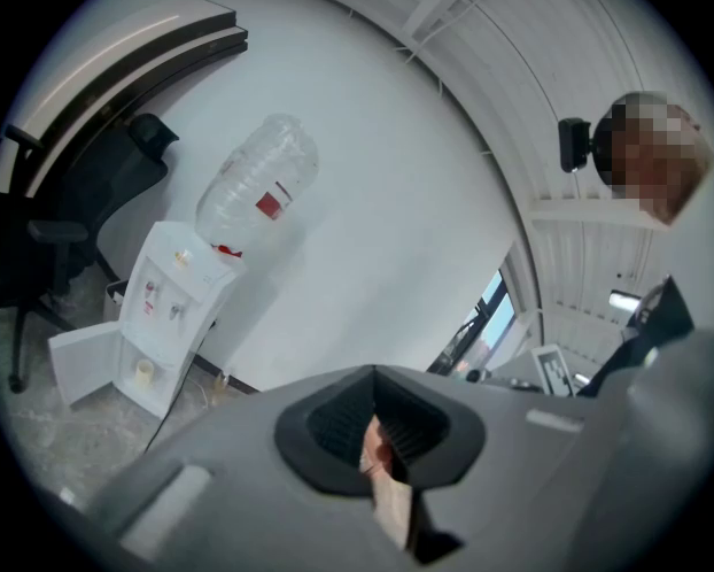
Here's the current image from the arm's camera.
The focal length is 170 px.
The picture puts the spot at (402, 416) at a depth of 7.6 cm.
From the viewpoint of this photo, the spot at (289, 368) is 99.5 cm away.
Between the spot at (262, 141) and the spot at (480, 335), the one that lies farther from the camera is the spot at (480, 335).
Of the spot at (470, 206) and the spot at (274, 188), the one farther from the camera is the spot at (470, 206).
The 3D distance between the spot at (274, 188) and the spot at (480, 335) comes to 271.1 cm.
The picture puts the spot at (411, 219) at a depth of 103.3 cm.
